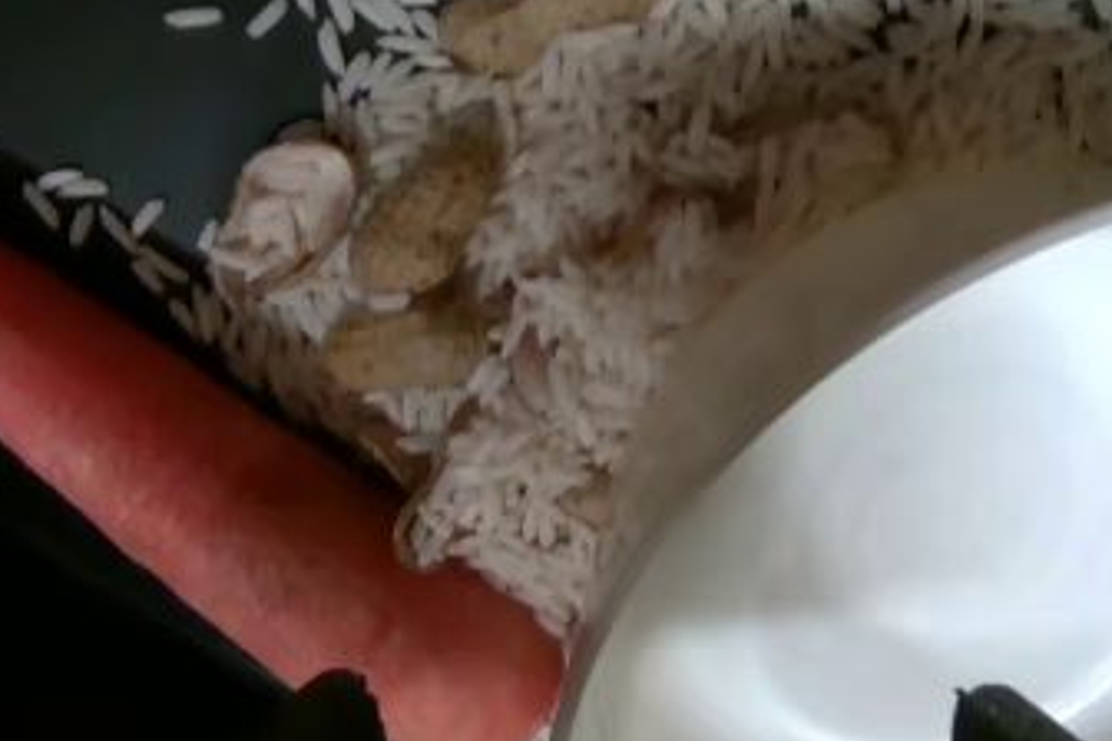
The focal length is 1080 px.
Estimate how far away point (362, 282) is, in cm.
13.1
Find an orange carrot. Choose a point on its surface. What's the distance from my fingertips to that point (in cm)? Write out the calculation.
Where the fingertips would meet: at (657, 727), depth ~ 9.5 cm
Orange carrot: at (213, 494), depth ~ 13.4 cm
Forward = object depth - fingertip depth = 13.4 - 9.5 = 3.9 cm
Right of the fingertips ~ -5.6 cm
Down from the fingertips ~ -1.5 cm
Distance = sqrt(forward**2 + right**2 + down**2) = sqrt(3.9**2 + (-5.6)**2 + (-1.5)**2) = 7.0 cm
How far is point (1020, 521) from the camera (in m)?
0.145
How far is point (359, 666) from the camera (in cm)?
13.7
